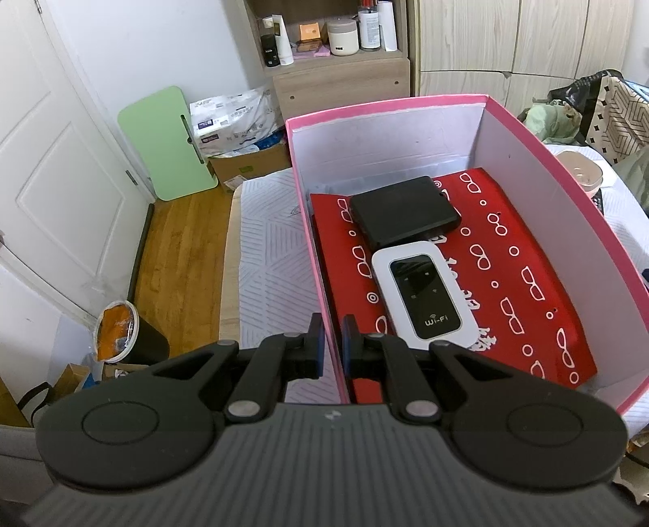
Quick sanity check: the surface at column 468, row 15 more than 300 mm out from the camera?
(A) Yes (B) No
A
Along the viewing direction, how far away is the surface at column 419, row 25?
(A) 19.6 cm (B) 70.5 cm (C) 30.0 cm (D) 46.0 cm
B
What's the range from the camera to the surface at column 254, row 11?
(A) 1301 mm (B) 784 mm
B
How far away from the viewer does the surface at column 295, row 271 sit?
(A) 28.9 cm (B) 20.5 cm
A
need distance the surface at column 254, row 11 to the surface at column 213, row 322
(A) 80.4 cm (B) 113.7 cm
B
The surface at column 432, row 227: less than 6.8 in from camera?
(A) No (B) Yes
A
